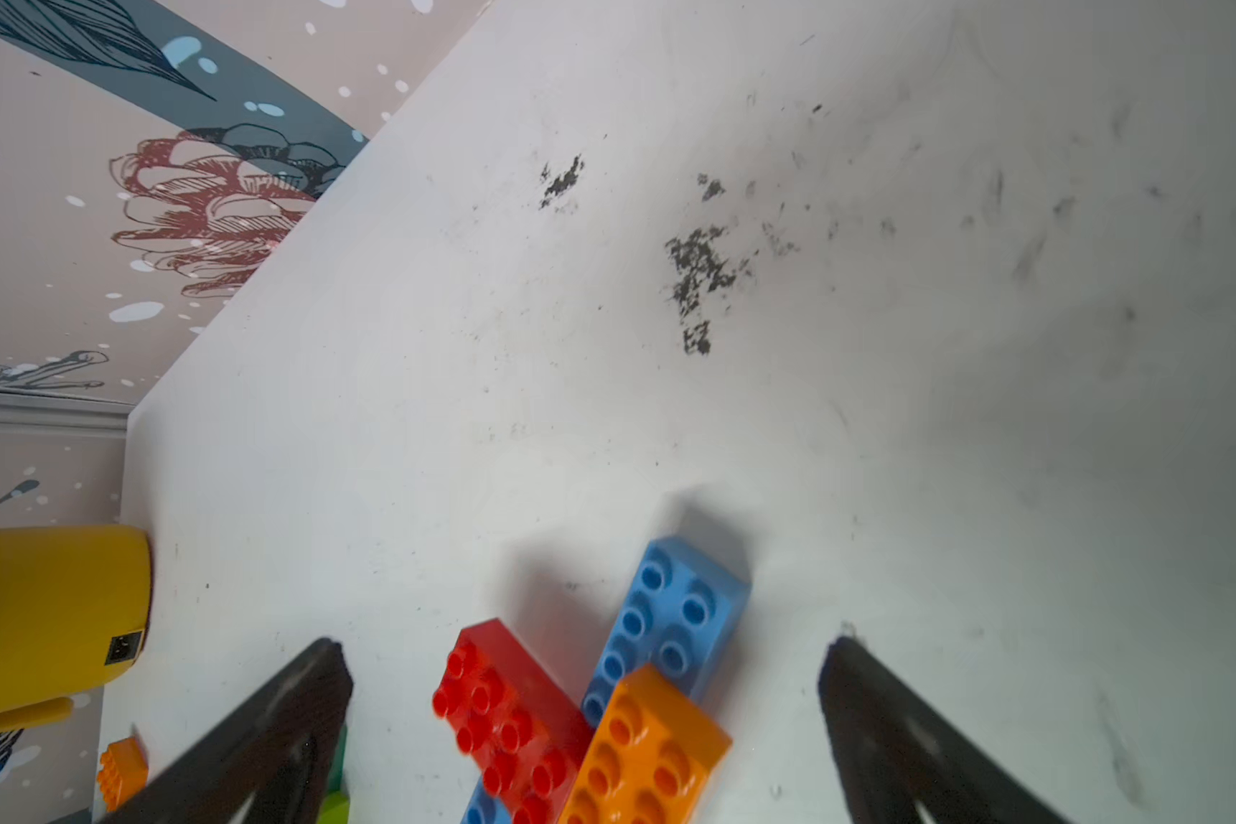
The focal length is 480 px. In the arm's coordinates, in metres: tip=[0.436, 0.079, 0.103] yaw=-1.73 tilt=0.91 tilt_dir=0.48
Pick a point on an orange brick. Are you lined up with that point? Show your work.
Orange brick: pixel (656, 754)
Spot straight below the gripper: (720, 610)
Offset right in the picture: about -0.013 m
Offset up in the picture: about -0.032 m
Picture right, in the arm's axes = (cos(yaw), sin(yaw)) = (cos(-1.73), sin(-1.73)) = (-0.159, -0.987)
Picture up, in the arm's axes = (-sin(yaw), cos(yaw)) = (0.987, -0.159)
Move = offset right * picture right + offset up * picture up = -0.013 * (-0.159, -0.987) + (-0.032) * (0.987, -0.159) = (-0.030, 0.018) m
Target = tip + move = (0.436, 0.079) + (-0.030, 0.018) = (0.406, 0.097) m
Distance to move = sqrt((-0.030)^2 + 0.018^2) = 0.035 m
Lined up (within 0.02 m)? 0.035 >= 0.02, so no
